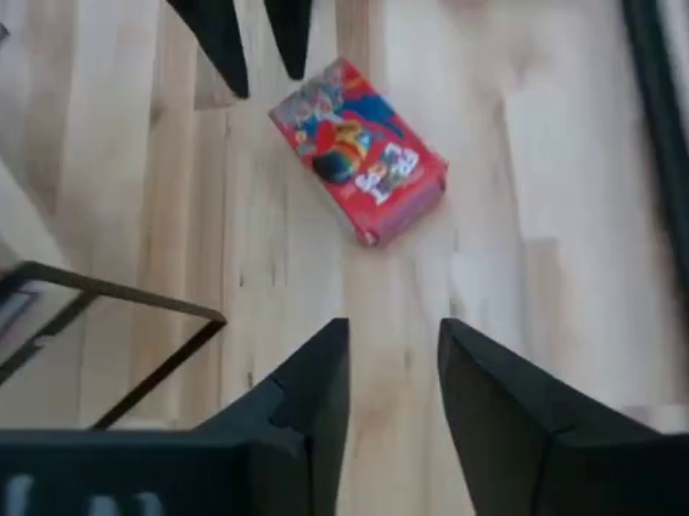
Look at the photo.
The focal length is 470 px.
Q: camera to the surface at (96,225) longer than camera to the surface at (612,303)? Reply YES or NO.
A: YES
Q: The surface at (338,281) and the surface at (478,459): which one is nearer to the camera?
A: surface at (478,459)
Q: how far is it the surface at (58,195) to the surface at (573,255)
(in centimeters)
A: 43.4
Q: the depth at the surface at (319,485)? (in centimeters)
A: 6.6
Q: From the camera, how far is the surface at (573,255)? (in centimeters)
A: 32.4
Q: Report the depth value at the surface at (58,195). (in centimeters)
A: 42.2
